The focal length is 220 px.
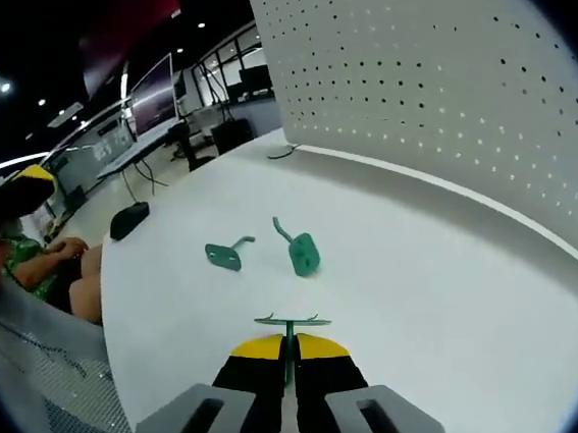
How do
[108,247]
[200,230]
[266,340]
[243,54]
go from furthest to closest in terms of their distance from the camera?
[243,54], [108,247], [200,230], [266,340]

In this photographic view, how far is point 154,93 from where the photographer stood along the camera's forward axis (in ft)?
1.772

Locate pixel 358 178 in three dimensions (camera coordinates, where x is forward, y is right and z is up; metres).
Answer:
(0.280, 0.094, 0.052)

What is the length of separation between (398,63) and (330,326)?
284 millimetres

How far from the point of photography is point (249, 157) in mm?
440

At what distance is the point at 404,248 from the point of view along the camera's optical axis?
17.2 cm

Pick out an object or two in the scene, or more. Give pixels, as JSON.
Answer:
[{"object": "plate", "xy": [450, 85]}]

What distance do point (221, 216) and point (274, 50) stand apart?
303mm

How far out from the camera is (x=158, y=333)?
0.487 feet

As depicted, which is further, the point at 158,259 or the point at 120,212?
the point at 120,212

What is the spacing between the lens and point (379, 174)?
10.98 inches

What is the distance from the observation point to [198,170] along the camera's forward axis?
46.6 centimetres

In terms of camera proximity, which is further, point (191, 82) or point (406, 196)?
point (191, 82)

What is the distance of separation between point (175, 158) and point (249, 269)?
4.702 m

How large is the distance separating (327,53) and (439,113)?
17.3cm

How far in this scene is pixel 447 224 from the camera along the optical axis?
0.179m

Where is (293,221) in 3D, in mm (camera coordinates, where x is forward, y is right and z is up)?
(234, 4, -6)

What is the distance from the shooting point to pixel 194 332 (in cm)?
14.6
